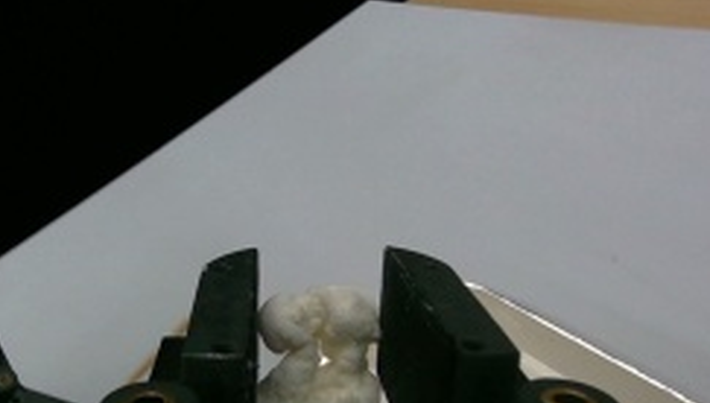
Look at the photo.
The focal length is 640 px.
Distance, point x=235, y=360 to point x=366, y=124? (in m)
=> 0.388
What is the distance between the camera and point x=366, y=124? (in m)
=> 0.453
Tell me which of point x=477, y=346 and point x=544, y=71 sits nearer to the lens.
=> point x=477, y=346
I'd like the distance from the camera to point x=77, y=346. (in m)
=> 0.366
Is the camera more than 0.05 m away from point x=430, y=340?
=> yes
